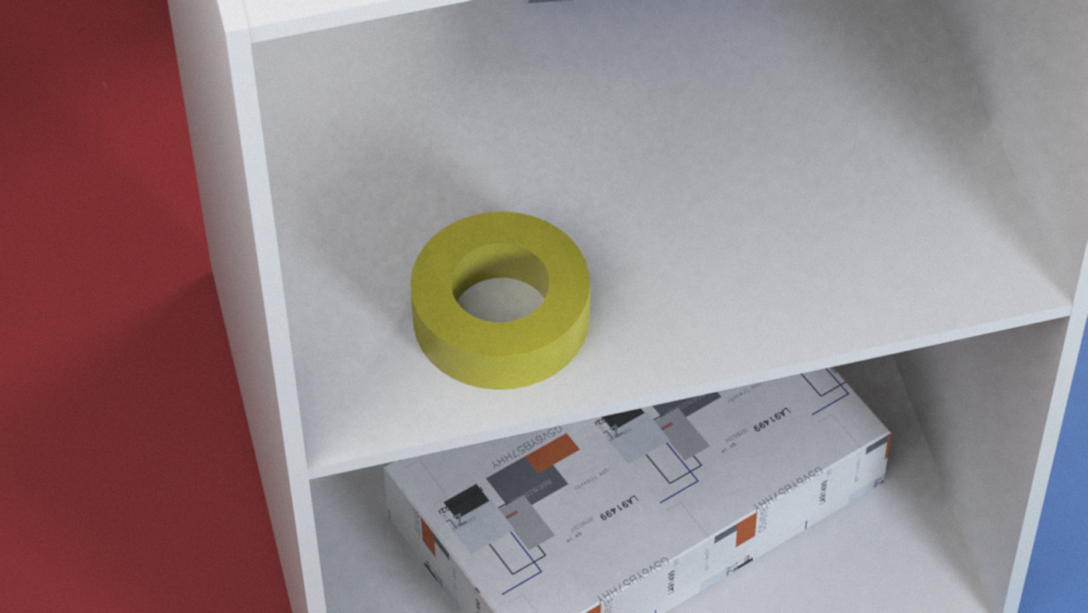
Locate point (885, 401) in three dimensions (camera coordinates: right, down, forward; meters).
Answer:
(0.139, 0.039, 1.222)

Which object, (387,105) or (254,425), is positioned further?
(254,425)

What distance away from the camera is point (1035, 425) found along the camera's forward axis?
1.058 meters

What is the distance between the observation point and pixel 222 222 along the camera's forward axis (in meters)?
1.056

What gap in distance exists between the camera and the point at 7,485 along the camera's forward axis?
121.2cm

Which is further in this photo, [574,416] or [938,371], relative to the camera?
[938,371]

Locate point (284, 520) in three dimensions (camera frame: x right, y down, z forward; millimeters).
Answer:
(-92, 76, 1060)

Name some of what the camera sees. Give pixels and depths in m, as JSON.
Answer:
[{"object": "box", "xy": [636, 497], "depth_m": 1.152}]

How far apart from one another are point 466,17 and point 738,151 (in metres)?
0.113

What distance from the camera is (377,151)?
103.0 cm

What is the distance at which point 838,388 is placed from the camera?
1181mm

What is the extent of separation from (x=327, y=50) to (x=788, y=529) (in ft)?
0.903

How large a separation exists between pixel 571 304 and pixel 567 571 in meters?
0.194

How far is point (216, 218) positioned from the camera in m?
1.107

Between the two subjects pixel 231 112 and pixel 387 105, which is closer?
pixel 231 112

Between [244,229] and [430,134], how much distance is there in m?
0.143

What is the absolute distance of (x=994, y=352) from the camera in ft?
3.574

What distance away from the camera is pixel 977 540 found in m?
1.166
